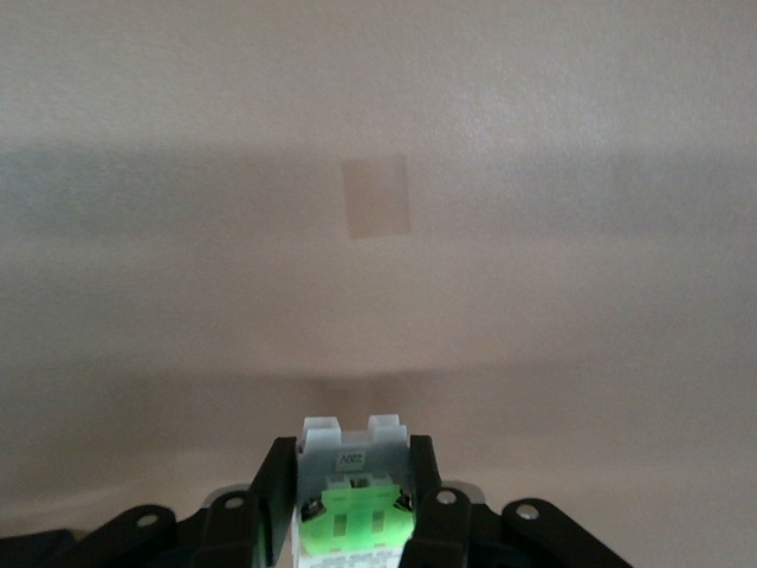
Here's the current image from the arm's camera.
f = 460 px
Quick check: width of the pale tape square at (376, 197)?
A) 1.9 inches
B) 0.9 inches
B) 0.9 inches

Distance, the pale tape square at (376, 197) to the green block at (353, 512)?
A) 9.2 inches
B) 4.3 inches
B) 4.3 inches

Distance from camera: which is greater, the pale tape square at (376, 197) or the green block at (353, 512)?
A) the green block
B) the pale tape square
B) the pale tape square

